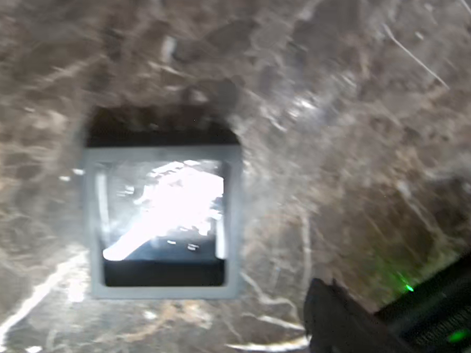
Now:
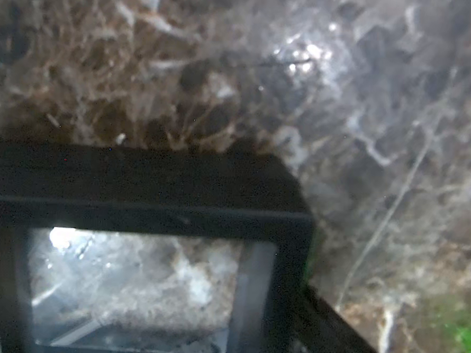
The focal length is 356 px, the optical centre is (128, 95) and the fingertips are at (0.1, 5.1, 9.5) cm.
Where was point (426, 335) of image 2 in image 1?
[328, 232]
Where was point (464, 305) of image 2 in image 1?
[343, 209]
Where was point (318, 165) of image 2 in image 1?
[251, 133]
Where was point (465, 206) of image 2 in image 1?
[328, 150]
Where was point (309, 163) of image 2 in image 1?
[247, 133]
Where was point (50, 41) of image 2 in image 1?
[119, 81]
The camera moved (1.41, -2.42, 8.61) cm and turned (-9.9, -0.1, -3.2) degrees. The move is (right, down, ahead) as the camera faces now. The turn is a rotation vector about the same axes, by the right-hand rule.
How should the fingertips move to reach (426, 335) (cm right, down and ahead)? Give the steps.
Same point in image 1: (328, 232)
Lens distortion: small
With the camera's turn undone = (328, 232) rotated by (9.9, 0.1, 3.2) degrees = (313, 175)
Parallax in y = 175 - 335 = -160 px
Pixels from centre = 175 - 95 = 80 px
Depth = (focal length * move down - pixels from centre * move ahead) / parallax = (356 * (-2.42) - 80 * 8.61) / (-160) = (-861.52 - 688.8) / (-160) = -1550.32 / (-160) = 9.7 cm
Right of the camera ~ 8.1 cm
Down from the camera ~ 6.1 cm
Offset = (right, down, depth) - fingertips = (8.1, 6.1, 9.7) - (0.1, 5.1, 9.5) = (8.0, 1.0, 0.2) cm
Would the fingertips close on that exact spot? no
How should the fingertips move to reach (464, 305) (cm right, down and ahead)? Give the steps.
Same point in image 1: (343, 209)
Lens distortion: small
With the camera's turn undone = (343, 209) rotated by (9.9, 0.1, 3.2) degrees = (330, 155)
Parallax in y = 155 - 305 = -150 px
Pixels from centre = 155 - 95 = 60 px
Depth = (focal length * move down - pixels from centre * move ahead) / parallax = (356 * (-2.42) - 60 * 8.61) / (-150) = (-861.52 - 516.6) / (-150) = -1378.12 / (-150) = 9.2 cm
Right of the camera ~ 8.7 cm
Down from the camera ~ 5.0 cm
Offset = (right, down, depth) - fingertips = (8.7, 5.0, 9.2) - (0.1, 5.1, 9.5) = (8.6, -0.1, -0.3) cm
Would the fingertips close on that exact spot? no
